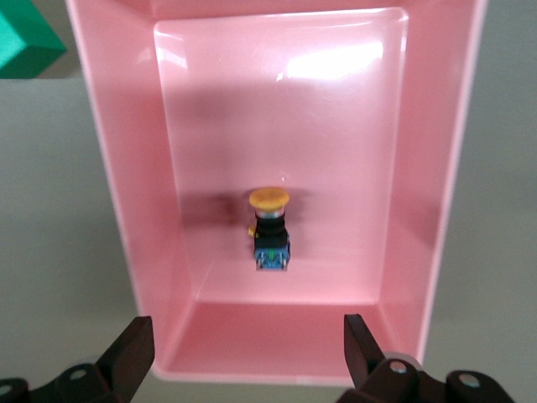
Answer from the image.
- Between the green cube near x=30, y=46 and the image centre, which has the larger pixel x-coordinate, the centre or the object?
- the centre
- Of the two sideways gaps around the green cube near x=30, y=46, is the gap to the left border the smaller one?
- yes
